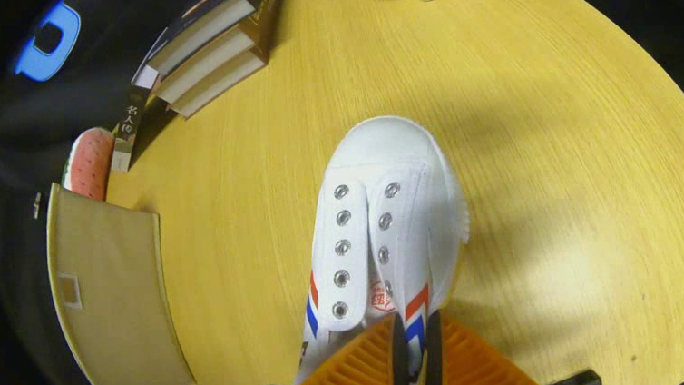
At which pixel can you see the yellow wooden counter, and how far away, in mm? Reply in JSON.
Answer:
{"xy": [558, 137], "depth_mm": 166}

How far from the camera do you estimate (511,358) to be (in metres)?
0.139

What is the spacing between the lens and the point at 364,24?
309 millimetres

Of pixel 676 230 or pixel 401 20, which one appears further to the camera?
pixel 401 20

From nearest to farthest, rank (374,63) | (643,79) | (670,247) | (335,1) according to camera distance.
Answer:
(670,247), (643,79), (374,63), (335,1)

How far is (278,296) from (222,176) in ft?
0.544

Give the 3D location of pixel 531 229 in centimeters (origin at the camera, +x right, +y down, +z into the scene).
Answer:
(11.8, 2.7, 15.9)

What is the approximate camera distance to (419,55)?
0.249 m

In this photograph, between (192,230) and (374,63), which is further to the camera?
(192,230)

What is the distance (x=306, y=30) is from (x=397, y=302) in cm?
40.2

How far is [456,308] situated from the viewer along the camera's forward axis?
0.166 metres

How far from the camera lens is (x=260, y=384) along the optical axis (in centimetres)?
22.5

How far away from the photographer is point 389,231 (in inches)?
5.76

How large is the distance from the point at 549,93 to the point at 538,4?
16.4 centimetres

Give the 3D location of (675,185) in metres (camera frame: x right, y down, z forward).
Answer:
(0.228, -0.010, 0.108)

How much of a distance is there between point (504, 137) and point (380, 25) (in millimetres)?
221

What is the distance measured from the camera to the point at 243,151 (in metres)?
0.316

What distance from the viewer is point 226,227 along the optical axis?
0.964ft
